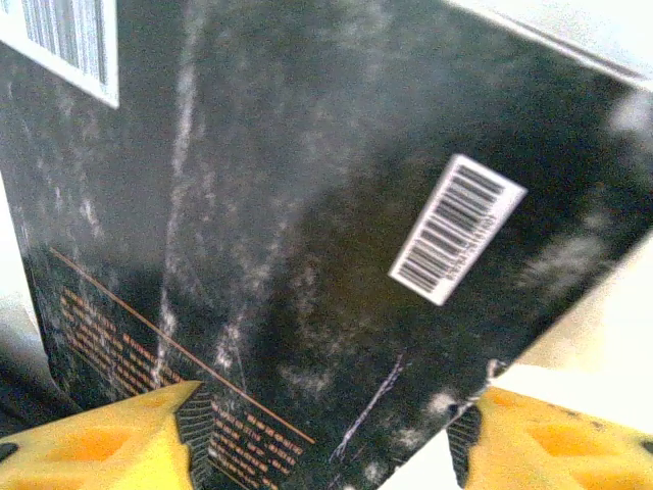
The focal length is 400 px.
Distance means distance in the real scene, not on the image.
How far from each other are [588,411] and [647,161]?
0.221ft

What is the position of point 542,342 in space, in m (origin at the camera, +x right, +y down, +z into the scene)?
(0.046, 0.020, 0.085)

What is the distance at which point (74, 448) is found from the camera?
0.224 feet

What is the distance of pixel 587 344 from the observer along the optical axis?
8.1 centimetres

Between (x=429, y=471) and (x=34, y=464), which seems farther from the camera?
(x=429, y=471)

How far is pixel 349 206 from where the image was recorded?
0.067m

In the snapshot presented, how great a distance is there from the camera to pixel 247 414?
11.3cm

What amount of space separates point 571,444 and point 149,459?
0.072 meters

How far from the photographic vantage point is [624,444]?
6.2cm

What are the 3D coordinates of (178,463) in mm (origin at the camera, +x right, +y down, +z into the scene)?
(-28, 41, 76)

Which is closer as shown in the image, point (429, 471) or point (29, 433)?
point (29, 433)

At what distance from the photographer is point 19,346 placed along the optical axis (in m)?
0.233

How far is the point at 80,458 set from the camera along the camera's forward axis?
0.218 feet

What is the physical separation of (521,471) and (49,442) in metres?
0.075

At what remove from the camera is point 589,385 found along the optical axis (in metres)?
0.086

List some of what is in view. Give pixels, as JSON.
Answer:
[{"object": "book", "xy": [306, 204]}]

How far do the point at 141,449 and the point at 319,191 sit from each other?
5.0 cm

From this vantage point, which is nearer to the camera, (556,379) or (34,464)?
(34,464)
